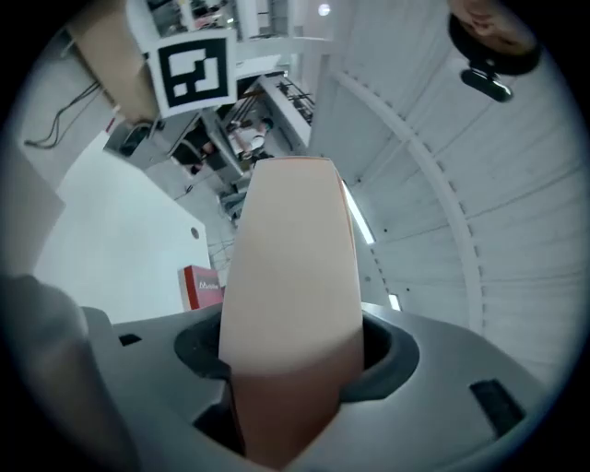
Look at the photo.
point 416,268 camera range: 5.6 ft
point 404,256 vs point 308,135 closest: point 404,256
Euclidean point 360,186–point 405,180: 3.1 ft
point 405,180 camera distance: 4.9 ft
